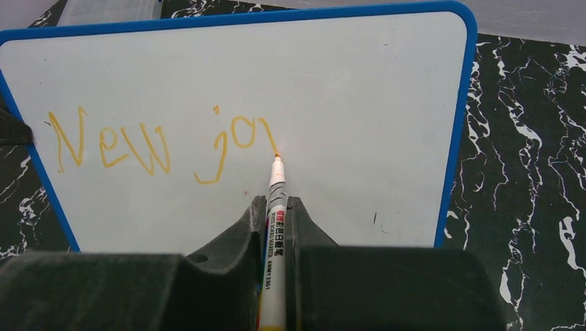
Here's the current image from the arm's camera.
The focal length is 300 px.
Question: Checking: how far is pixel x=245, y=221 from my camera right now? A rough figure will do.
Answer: Maybe 11 cm.

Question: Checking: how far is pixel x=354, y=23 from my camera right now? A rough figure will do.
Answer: Maybe 17 cm.

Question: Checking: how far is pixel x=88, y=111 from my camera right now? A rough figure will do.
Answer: Maybe 19 cm.

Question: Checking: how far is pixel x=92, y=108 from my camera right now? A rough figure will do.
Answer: Maybe 19 cm.

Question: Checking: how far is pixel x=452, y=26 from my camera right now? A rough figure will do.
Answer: Maybe 17 cm.

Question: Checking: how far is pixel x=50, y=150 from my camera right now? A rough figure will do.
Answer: Maybe 20 cm.

